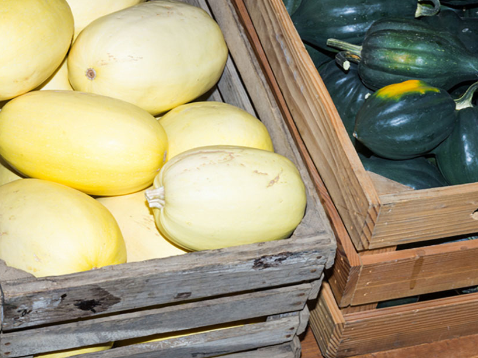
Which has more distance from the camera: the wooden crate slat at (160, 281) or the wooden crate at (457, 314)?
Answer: wooden crate
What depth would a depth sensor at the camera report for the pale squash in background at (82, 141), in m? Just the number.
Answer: 1.21
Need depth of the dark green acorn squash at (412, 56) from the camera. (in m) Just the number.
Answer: 1.35
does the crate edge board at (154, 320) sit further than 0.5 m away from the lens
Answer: Yes.
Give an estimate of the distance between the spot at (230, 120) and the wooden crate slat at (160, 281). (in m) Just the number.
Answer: 0.25
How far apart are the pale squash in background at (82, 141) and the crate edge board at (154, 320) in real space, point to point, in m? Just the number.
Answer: 0.22
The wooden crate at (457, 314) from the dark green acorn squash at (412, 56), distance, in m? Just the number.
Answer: 0.35
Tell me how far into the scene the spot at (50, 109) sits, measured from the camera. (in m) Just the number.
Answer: 1.22
